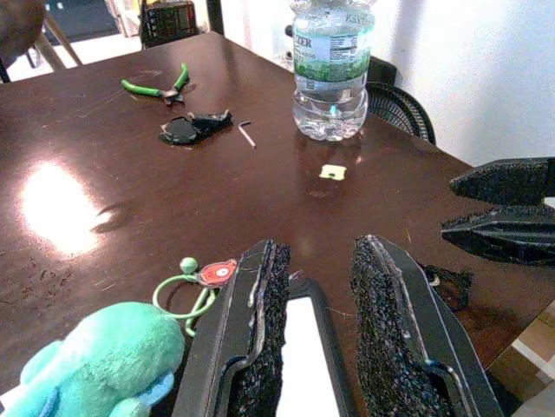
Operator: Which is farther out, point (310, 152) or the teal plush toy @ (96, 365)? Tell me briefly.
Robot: That's point (310, 152).
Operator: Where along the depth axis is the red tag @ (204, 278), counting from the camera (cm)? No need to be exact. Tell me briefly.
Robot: It's roughly 25 cm from the lens.
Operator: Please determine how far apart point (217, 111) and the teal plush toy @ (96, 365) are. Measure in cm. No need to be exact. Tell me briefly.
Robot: About 33 cm, straight-line.
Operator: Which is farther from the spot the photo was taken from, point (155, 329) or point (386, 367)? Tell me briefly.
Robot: Point (155, 329) is further away.
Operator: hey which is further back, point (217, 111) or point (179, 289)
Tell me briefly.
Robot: That would be point (217, 111).
